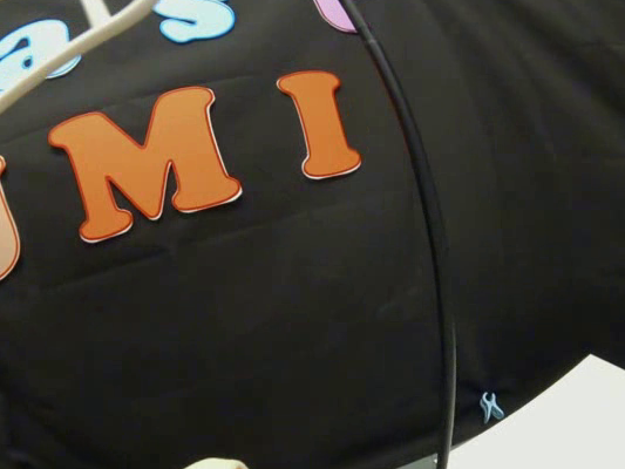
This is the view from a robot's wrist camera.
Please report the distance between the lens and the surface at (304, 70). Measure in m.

It's roughly 0.860 m from the lens.

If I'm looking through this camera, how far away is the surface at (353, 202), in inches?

Somewhere near 36.4 in.

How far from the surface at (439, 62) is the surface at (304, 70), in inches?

About 18.2 in, straight-line.

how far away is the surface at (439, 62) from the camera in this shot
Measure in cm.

About 99.8 cm.

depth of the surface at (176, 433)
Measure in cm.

The surface at (176, 433) sits about 81.4 cm away.

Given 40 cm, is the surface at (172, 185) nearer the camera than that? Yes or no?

no

